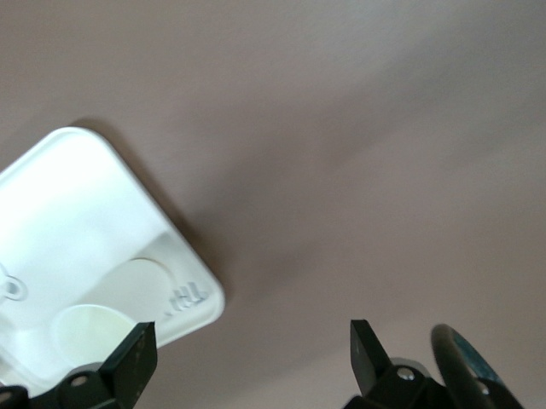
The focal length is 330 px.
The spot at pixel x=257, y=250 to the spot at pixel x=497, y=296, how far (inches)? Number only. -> 8.9
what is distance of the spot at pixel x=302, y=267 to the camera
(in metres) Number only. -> 0.307
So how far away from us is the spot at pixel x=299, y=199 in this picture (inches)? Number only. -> 11.1
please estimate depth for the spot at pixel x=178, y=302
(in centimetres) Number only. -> 32.9
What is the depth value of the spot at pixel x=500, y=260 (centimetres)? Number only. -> 28.6
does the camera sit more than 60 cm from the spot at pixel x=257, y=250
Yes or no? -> no
